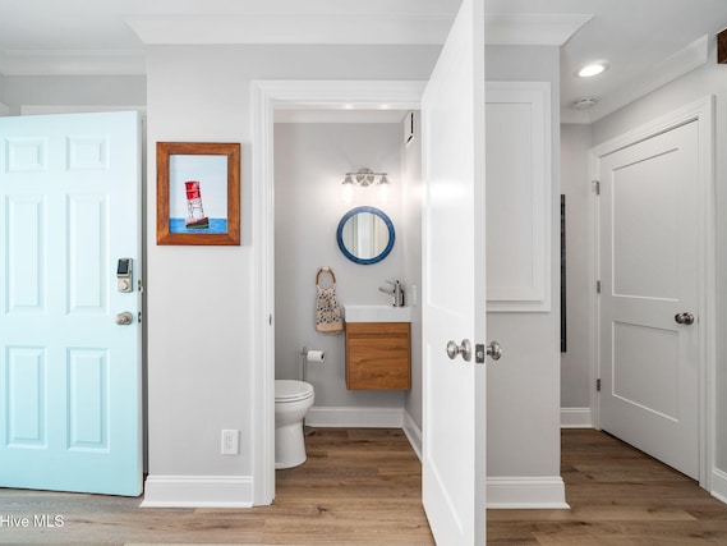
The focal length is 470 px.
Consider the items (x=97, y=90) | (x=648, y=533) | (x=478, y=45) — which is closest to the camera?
(x=478, y=45)

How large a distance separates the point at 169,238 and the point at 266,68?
3.11 ft

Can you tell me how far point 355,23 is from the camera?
2216mm

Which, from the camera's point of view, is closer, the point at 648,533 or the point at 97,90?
the point at 648,533

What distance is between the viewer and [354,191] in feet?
11.7

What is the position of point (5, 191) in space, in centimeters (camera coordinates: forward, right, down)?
(240, -184, -42)

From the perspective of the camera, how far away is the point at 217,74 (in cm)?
227

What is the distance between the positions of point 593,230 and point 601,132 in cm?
70

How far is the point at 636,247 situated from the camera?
10.1ft

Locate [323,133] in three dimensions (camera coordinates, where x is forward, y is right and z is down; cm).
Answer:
(355, -30, -105)

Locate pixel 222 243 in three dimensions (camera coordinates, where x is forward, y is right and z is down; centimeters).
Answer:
(225, -68, -14)

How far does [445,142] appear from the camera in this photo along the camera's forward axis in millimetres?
1805

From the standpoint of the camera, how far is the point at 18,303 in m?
2.40

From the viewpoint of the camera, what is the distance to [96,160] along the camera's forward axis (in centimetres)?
235

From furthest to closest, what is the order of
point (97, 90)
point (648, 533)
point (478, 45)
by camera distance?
point (97, 90), point (648, 533), point (478, 45)

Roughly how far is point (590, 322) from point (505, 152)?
183 centimetres

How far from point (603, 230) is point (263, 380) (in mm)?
2595

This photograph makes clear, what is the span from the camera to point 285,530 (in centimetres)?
207

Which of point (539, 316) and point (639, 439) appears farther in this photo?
point (639, 439)

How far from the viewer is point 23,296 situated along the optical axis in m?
2.40

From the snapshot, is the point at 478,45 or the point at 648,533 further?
the point at 648,533

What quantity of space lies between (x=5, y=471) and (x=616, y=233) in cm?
391

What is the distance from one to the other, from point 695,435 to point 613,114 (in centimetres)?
209
